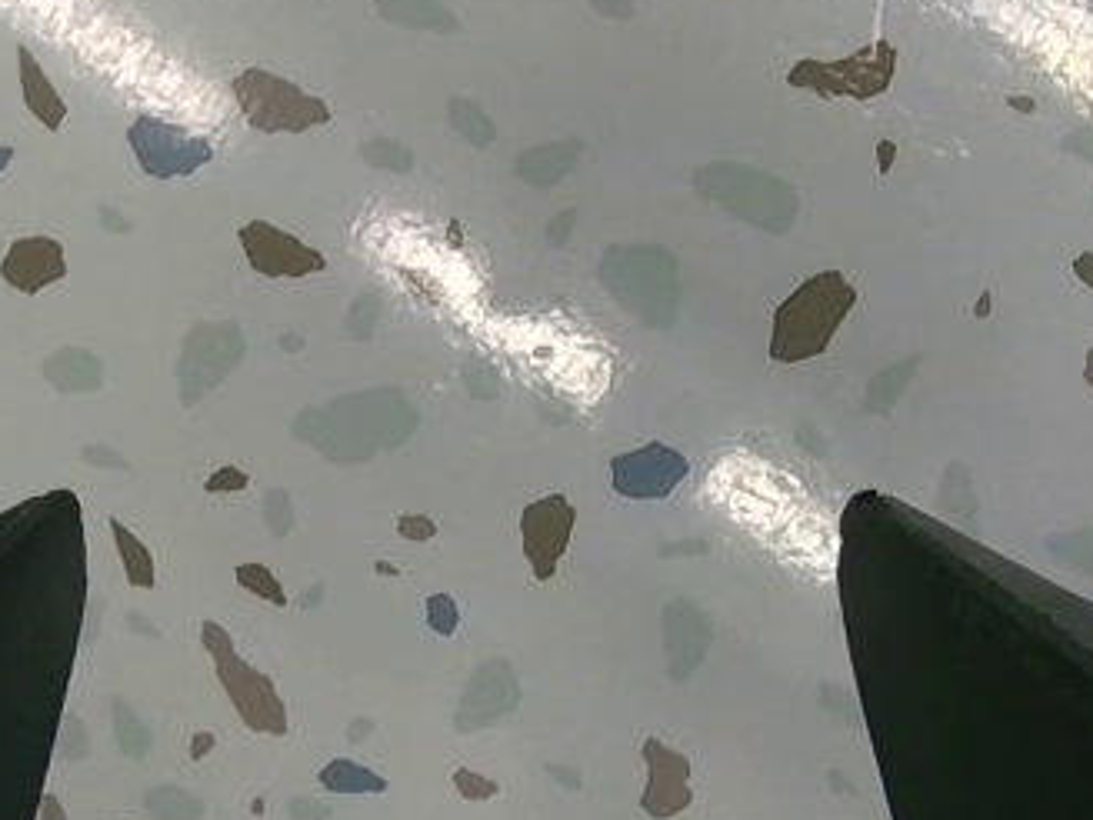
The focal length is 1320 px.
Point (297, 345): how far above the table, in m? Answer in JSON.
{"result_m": 0.000}
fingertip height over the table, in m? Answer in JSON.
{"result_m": 0.123}
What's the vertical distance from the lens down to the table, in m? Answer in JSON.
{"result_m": 0.260}
